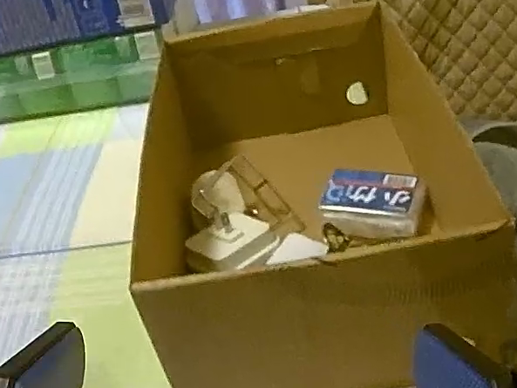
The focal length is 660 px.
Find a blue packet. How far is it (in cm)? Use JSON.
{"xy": [371, 200], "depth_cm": 51.2}
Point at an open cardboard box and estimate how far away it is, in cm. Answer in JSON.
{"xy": [322, 343], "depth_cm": 36.8}
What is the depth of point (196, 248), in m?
0.499
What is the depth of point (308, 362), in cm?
37.8
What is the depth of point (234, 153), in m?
0.656
